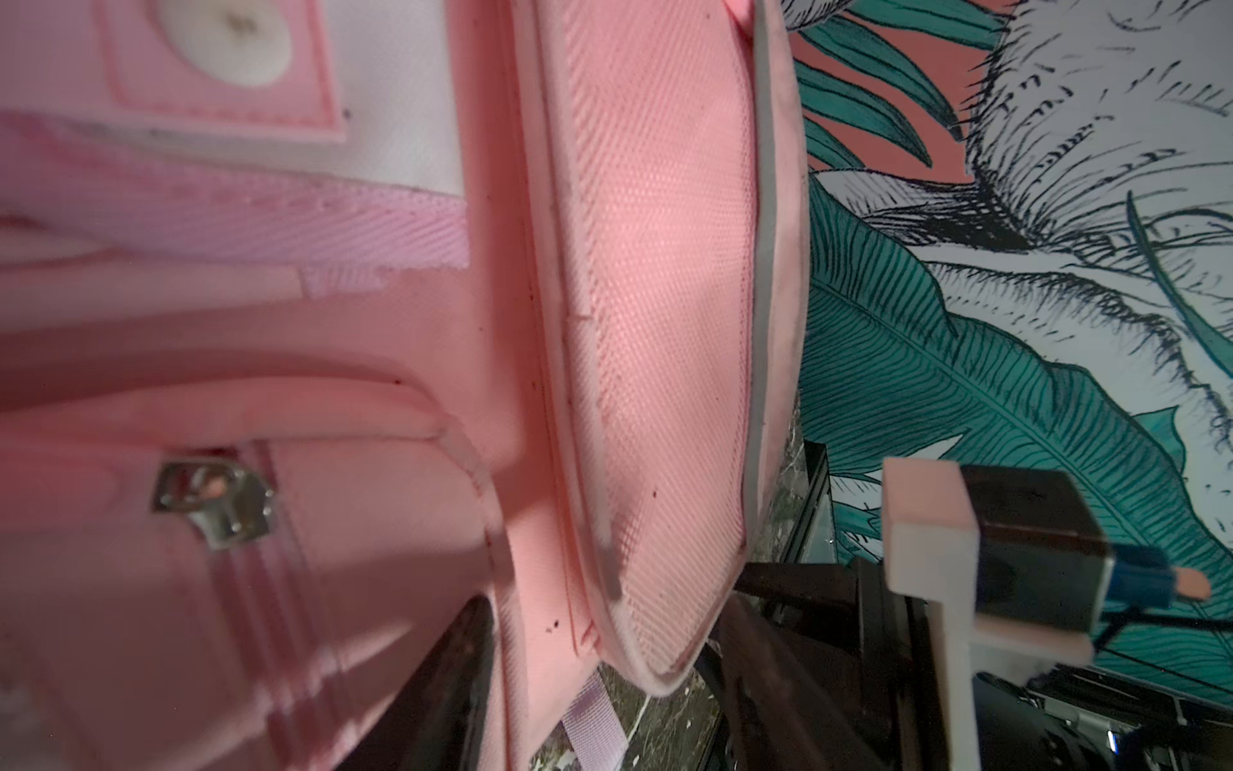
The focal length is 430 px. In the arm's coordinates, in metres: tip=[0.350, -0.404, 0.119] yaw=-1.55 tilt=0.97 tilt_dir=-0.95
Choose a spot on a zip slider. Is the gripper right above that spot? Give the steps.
Zip slider: at (212, 491)
Where the gripper would land: (511, 583)
Gap right in the picture ≈ -0.060 m
Gap up in the picture ≈ 0.034 m
Picture right, in the arm's axes = (cos(yaw), sin(yaw)) = (cos(-1.55), sin(-1.55)) = (0.021, -1.000)
Picture up, in the arm's axes = (-sin(yaw), cos(yaw)) = (1.000, 0.021)
Move = gap right * picture right + gap up * picture up = -0.060 * (0.021, -1.000) + 0.034 * (1.000, 0.021) = (0.033, 0.061) m
Goal = tip + move = (0.350, -0.404) + (0.033, 0.061) = (0.383, -0.343) m
Length of the move = sqrt(0.033^2 + 0.061^2) = 0.069 m
Lined up (within 0.02 m)? 0.069 >= 0.02, so no
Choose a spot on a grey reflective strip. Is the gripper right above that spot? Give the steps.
Grey reflective strip: at (764, 239)
Where the gripper would land: (511, 583)
Gap right in the picture ≈ 0.081 m
Gap up in the picture ≈ 0.096 m
Picture right, in the arm's axes = (cos(yaw), sin(yaw)) = (cos(-1.55), sin(-1.55)) = (0.021, -1.000)
Picture up, in the arm's axes = (-sin(yaw), cos(yaw)) = (1.000, 0.021)
Move = gap right * picture right + gap up * picture up = 0.081 * (0.021, -1.000) + 0.096 * (1.000, 0.021) = (0.098, -0.079) m
Goal = tip + move = (0.350, -0.404) + (0.098, -0.079) = (0.448, -0.483) m
Length of the move = sqrt(0.098^2 + (-0.079)^2) = 0.126 m
Lined up (within 0.02 m)? 0.126 >= 0.02, so no
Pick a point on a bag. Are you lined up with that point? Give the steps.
Bag: at (404, 255)
Where the gripper would land: (511, 583)
Gap right in the picture ≈ -0.038 m
Gap up in the picture ≈ 0.070 m
Picture right, in the arm's axes = (cos(yaw), sin(yaw)) = (cos(-1.55), sin(-1.55)) = (0.021, -1.000)
Picture up, in the arm's axes = (-sin(yaw), cos(yaw)) = (1.000, 0.021)
Move = gap right * picture right + gap up * picture up = -0.038 * (0.021, -1.000) + 0.070 * (1.000, 0.021) = (0.069, 0.039) m
Goal = tip + move = (0.350, -0.404) + (0.069, 0.039) = (0.419, -0.365) m
Length of the move = sqrt(0.069^2 + 0.039^2) = 0.079 m
Lined up (within 0.02 m)? 0.079 >= 0.02, so no
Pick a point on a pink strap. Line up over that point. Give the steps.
Pink strap: at (593, 726)
Where the gripper would land: (511, 583)
Gap right in the picture ≈ 0.119 m
Gap up in the picture ≈ -0.136 m
Picture right, in the arm's axes = (cos(yaw), sin(yaw)) = (cos(-1.55), sin(-1.55)) = (0.021, -1.000)
Picture up, in the arm's axes = (-sin(yaw), cos(yaw)) = (1.000, 0.021)
Move = gap right * picture right + gap up * picture up = 0.119 * (0.021, -1.000) + (-0.136) * (1.000, 0.021) = (-0.134, -0.122) m
Goal = tip + move = (0.350, -0.404) + (-0.134, -0.122) = (0.216, -0.526) m
Length of the move = sqrt((-0.134)^2 + (-0.122)^2) = 0.181 m
Lined up to begin with (within 0.02 m)? 0.181 >= 0.02, so no
